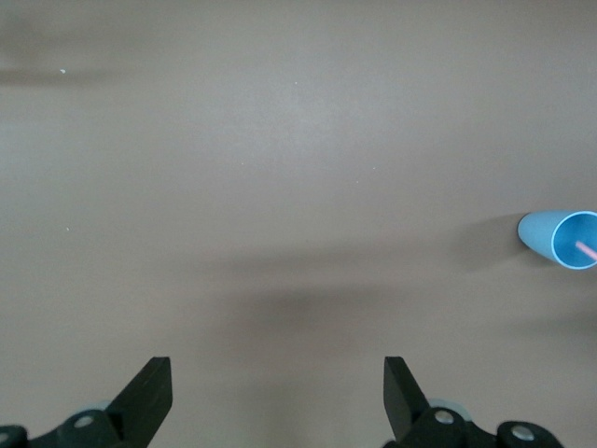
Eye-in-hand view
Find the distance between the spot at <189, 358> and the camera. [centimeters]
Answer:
About 63.4 cm
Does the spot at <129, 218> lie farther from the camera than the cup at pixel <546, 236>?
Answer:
Yes
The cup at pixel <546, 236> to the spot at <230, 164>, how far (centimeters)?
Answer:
About 46.7 cm
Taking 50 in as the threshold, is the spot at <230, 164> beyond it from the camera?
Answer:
No
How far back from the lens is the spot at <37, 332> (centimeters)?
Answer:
About 63.0 cm
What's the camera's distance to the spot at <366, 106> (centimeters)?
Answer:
About 54.6 cm
